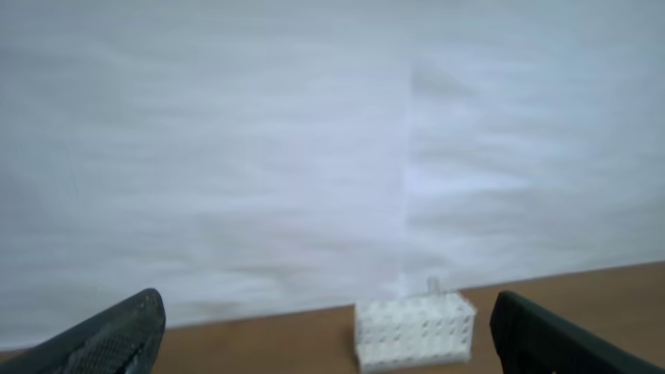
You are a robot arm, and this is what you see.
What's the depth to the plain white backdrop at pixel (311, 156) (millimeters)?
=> 596mm
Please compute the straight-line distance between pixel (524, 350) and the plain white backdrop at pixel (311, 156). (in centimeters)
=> 53.1cm
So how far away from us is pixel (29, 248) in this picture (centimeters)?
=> 55.2cm
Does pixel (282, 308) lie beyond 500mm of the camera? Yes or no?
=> yes
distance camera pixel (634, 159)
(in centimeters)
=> 72.8cm
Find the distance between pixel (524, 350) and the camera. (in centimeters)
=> 7.8cm
